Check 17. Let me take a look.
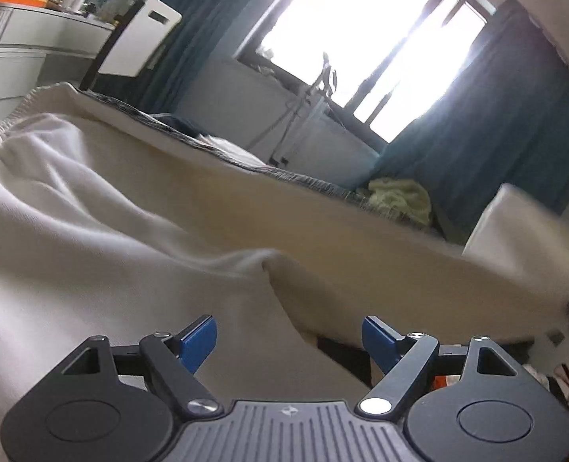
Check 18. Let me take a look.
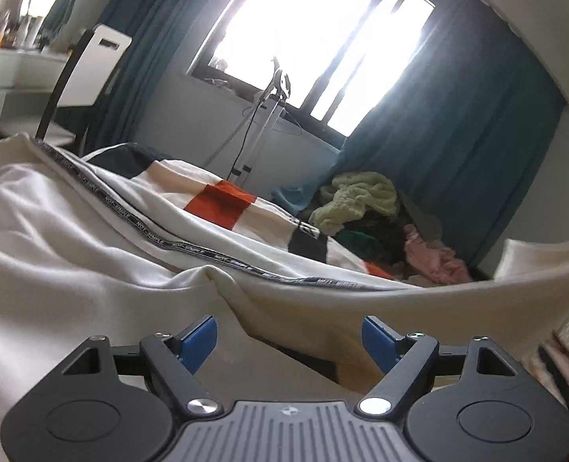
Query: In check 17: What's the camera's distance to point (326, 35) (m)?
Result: 1.60 m from the camera.
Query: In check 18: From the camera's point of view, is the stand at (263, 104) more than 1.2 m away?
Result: yes
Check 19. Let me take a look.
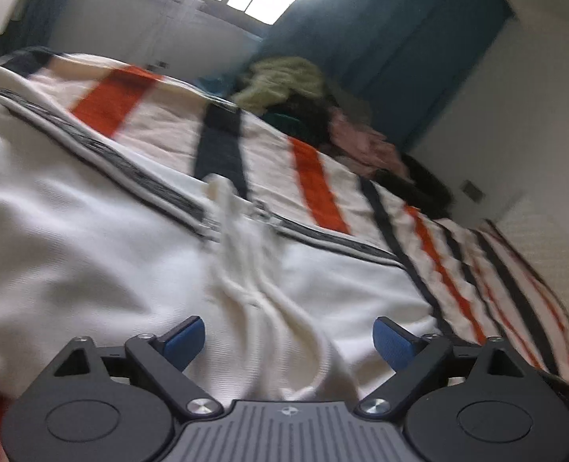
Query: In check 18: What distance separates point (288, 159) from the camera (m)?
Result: Point (288, 159) sits about 1.77 m away.
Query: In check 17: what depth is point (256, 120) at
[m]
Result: Roughly 1.69 m from the viewpoint.
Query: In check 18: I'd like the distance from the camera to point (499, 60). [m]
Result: Roughly 1.43 m.
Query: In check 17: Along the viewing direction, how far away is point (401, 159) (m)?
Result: It's roughly 1.59 m from the lens.
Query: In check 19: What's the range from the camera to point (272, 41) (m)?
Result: Looks like 1.41 m.
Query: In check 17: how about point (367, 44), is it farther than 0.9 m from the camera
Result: yes
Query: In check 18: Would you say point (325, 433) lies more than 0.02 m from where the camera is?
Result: yes
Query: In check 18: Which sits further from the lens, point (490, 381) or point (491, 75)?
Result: Point (491, 75) is the more distant one.
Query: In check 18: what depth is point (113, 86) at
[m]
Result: Somewhere near 1.41 m.
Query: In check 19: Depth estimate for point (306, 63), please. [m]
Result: About 1.47 m.
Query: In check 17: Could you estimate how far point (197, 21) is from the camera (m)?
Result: Around 1.39 m.
